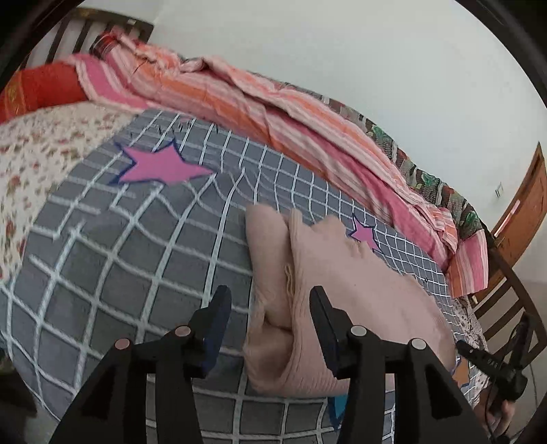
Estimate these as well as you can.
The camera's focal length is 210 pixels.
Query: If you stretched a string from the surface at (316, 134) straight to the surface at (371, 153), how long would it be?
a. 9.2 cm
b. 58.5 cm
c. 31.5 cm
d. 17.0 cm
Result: d.
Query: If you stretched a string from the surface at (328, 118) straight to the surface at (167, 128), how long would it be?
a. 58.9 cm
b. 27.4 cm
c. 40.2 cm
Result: c.
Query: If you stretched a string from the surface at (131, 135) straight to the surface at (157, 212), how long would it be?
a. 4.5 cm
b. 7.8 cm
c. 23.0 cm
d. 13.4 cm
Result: c.
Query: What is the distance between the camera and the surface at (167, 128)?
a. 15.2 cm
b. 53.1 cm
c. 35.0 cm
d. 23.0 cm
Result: c.
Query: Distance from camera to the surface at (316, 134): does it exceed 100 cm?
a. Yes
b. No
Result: b.
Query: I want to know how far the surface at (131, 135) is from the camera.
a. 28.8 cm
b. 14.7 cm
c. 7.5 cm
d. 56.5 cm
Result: a.
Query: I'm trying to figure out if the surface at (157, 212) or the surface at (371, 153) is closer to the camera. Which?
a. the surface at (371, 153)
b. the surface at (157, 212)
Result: b.
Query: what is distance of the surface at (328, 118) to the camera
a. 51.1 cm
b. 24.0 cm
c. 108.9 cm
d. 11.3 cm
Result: a.
